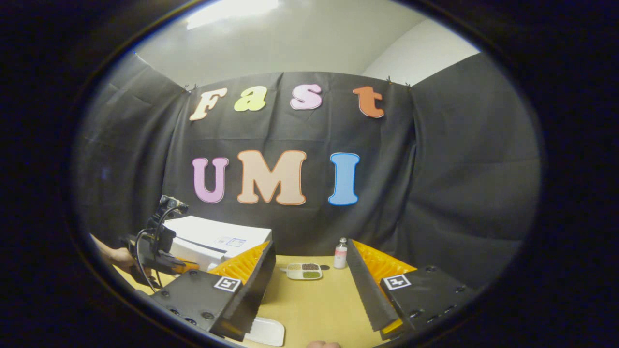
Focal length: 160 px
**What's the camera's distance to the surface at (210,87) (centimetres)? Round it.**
78 centimetres.

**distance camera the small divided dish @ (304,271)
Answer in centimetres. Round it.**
57 centimetres.

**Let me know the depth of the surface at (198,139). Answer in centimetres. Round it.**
76 centimetres.

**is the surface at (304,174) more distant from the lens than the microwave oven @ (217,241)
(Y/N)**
Y.

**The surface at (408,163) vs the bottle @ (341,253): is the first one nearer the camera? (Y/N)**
N.

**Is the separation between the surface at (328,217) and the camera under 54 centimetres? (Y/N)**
N.

